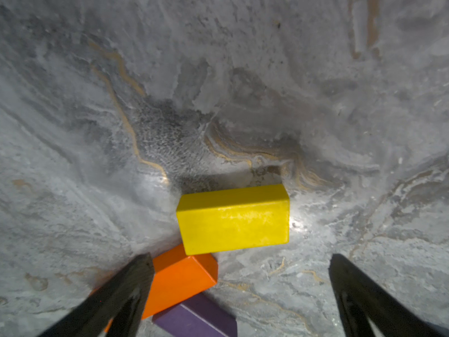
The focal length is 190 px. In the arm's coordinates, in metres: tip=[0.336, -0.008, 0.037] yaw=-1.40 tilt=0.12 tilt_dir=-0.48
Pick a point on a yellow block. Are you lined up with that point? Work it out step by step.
Yellow block: at (240, 218)
Spot straight below the gripper: (239, 246)
Gap right in the image: about 0.000 m
Gap up in the image: about 0.019 m
Image right, in the arm's axes = (cos(yaw), sin(yaw)) = (cos(-1.40), sin(-1.40)) = (0.170, -0.985)
Image up, in the arm's axes = (-sin(yaw), cos(yaw)) = (0.985, 0.170)
Move = gap right * image right + gap up * image up = 0.000 * (0.170, -0.985) + 0.019 * (0.985, 0.170) = (0.019, 0.003) m
Target = tip + move = (0.336, -0.008) + (0.019, 0.003) = (0.355, -0.005) m
Distance to move = sqrt(0.019^2 + 0.003^2) = 0.019 m
Lined up (within 0.02 m)? 0.019 < 0.02, so yes
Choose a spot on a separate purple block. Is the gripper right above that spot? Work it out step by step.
Separate purple block: at (195, 318)
Spot straight below the gripper: (239, 246)
Gap right in the image: about -0.031 m
Gap up in the image: about -0.061 m
Image right, in the arm's axes = (cos(yaw), sin(yaw)) = (cos(-1.40), sin(-1.40)) = (0.170, -0.985)
Image up, in the arm's axes = (-sin(yaw), cos(yaw)) = (0.985, 0.170)
Move = gap right * image right + gap up * image up = -0.031 * (0.170, -0.985) + (-0.061) * (0.985, 0.170) = (-0.065, 0.020) m
Target = tip + move = (0.336, -0.008) + (-0.065, 0.020) = (0.271, 0.012) m
Distance to move = sqrt((-0.065)^2 + 0.020^2) = 0.068 m
Lined up (within 0.02 m)? 0.068 >= 0.02, so no
